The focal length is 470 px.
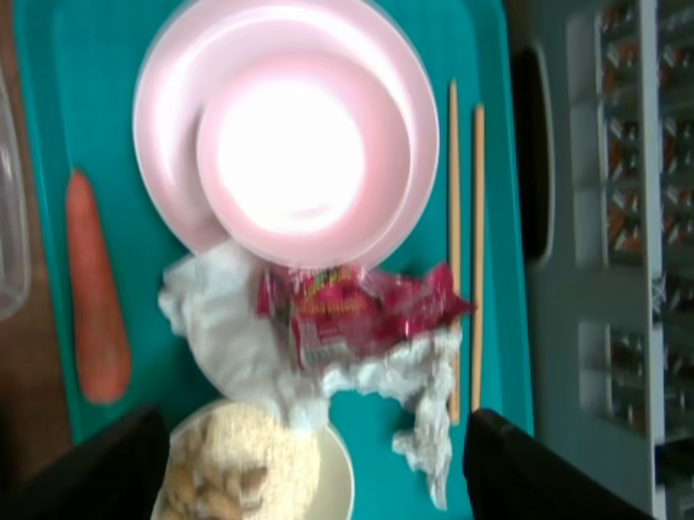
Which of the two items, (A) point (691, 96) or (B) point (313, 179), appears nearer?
(B) point (313, 179)

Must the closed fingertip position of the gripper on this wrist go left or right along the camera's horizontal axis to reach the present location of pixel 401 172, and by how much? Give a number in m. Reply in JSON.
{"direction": "right", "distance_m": 0.041}

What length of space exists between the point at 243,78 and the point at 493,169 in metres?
0.18

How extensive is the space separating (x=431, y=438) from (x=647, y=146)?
21.3cm

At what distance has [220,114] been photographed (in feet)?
0.92

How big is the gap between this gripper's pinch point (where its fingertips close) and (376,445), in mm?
253

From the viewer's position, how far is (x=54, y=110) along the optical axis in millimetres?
253

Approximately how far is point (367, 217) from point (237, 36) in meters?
0.14

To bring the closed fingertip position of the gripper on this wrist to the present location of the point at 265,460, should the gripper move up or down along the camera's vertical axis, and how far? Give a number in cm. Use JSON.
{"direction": "down", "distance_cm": 9.0}

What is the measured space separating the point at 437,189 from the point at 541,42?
4.54 inches

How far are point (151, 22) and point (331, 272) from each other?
0.600ft

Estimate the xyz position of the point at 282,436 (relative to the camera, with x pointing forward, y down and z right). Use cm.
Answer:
(29.0, 11.0, -4.1)

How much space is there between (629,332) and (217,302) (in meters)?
0.24

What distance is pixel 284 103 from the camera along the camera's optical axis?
11.57 inches

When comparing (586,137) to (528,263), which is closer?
(586,137)

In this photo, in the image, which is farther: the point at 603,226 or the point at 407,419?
the point at 407,419

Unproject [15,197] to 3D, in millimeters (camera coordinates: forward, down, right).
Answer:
(251, -35, -186)

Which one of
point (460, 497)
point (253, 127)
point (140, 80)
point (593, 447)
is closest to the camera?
point (140, 80)

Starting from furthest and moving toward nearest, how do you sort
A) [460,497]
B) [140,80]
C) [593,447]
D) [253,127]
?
[460,497] > [593,447] > [253,127] > [140,80]

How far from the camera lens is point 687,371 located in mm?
392

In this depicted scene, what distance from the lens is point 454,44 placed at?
33.0 centimetres

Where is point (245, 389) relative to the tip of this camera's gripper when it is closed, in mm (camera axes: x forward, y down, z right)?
(142, 32, -45)

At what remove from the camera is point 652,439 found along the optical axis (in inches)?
10.78

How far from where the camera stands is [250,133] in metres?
0.29

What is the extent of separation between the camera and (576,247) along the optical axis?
0.31 metres

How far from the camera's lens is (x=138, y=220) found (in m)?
0.27

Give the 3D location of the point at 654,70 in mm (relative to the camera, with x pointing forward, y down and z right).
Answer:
(257, -101, 162)
